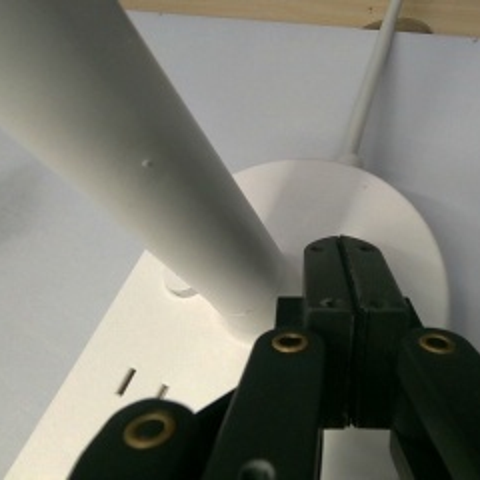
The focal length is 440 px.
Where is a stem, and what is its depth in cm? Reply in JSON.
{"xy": [131, 171], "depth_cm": 6.1}
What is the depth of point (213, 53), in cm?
23.9
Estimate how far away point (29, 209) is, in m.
0.220
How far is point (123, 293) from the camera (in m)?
0.139
